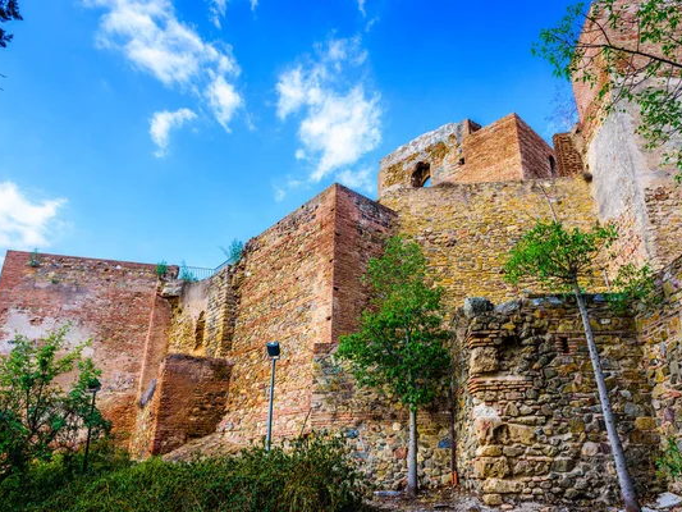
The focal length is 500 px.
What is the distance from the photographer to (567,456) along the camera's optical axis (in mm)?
5688

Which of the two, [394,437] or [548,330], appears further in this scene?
[394,437]

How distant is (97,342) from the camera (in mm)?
18864

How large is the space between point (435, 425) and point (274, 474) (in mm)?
3059

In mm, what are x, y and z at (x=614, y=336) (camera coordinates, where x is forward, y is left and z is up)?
(6173, -3435, -1003)

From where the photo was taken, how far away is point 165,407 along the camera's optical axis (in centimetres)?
1162

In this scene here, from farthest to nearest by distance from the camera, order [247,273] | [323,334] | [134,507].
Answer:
1. [247,273]
2. [323,334]
3. [134,507]

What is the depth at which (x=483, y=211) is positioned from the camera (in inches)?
507

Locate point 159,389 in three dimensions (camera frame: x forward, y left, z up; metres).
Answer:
(11.90, 4.26, -3.14)

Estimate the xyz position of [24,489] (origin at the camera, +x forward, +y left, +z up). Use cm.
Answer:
(880, 543, -402)

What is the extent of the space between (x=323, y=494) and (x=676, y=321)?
434 cm

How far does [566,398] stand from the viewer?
5.96 m

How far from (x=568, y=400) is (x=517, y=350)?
82cm

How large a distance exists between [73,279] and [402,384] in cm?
1641

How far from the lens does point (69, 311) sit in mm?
19025

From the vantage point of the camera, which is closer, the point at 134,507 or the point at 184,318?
the point at 134,507

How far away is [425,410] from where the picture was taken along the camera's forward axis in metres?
7.84

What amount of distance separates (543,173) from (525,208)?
12.8 ft

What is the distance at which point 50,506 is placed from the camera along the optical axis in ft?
23.5

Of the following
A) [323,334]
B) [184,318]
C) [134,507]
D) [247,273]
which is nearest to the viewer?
[134,507]

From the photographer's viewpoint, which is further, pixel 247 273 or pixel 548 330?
pixel 247 273

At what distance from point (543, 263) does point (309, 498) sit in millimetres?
3940

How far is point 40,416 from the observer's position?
390 inches
